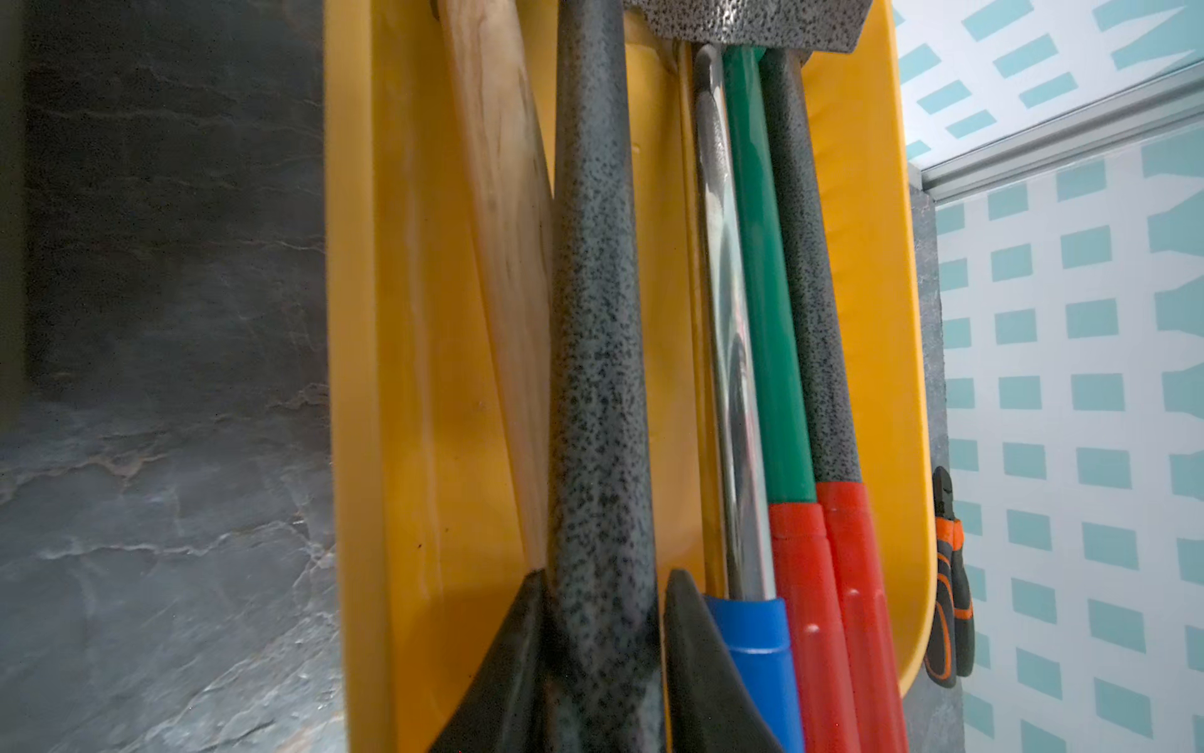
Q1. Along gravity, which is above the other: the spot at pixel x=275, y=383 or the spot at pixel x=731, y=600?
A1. spot at pixel x=731, y=600

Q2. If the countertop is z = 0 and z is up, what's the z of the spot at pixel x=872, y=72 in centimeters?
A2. 6.3

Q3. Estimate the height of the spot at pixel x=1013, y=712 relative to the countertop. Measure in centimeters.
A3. 1.7

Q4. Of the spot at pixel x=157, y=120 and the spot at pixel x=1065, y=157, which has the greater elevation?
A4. spot at pixel x=1065, y=157

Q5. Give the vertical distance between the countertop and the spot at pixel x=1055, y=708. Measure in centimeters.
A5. 4.7

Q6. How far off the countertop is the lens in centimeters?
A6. 16.6

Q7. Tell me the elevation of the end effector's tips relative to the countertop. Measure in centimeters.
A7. 8.2

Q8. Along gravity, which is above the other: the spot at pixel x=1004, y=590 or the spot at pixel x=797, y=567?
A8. spot at pixel x=797, y=567

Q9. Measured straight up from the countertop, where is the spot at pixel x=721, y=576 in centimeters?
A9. 7.0

